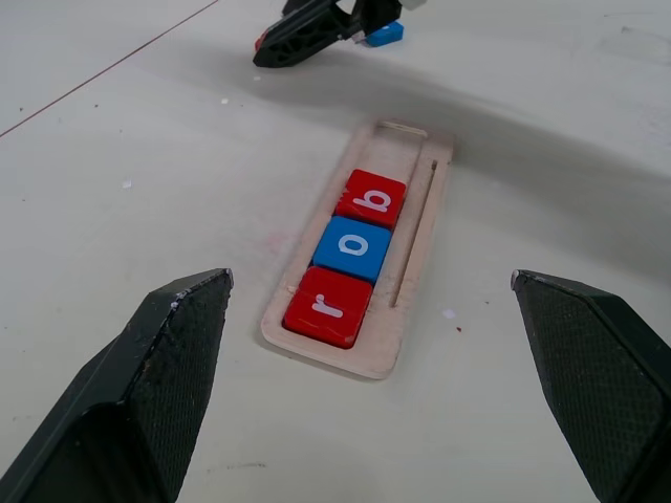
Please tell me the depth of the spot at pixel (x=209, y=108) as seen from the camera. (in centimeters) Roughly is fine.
26
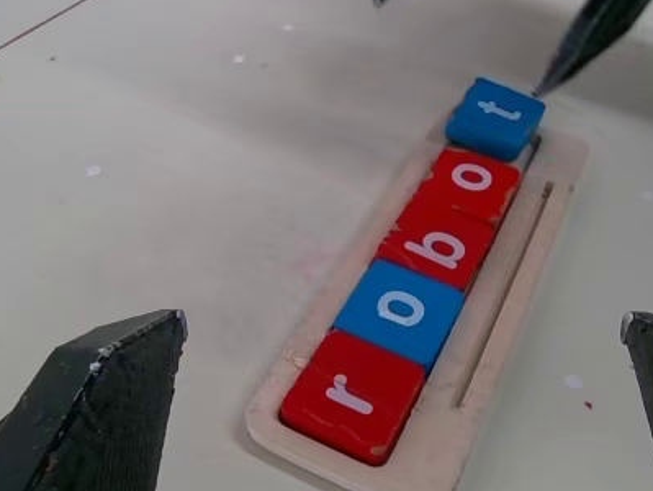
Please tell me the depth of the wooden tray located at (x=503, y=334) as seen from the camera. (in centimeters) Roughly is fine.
20
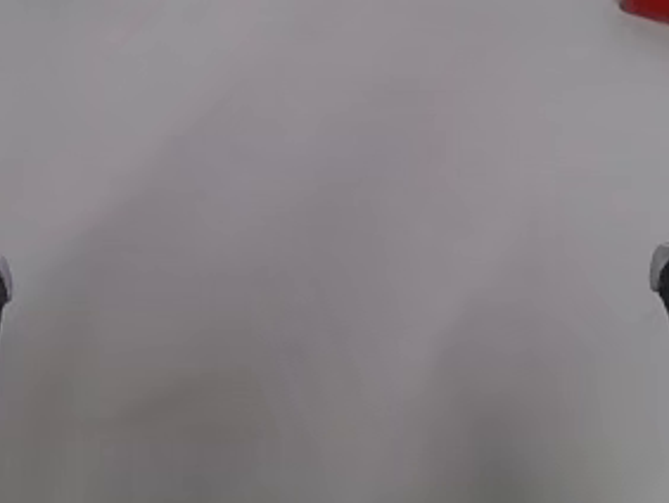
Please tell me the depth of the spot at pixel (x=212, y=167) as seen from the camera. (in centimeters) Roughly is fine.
17
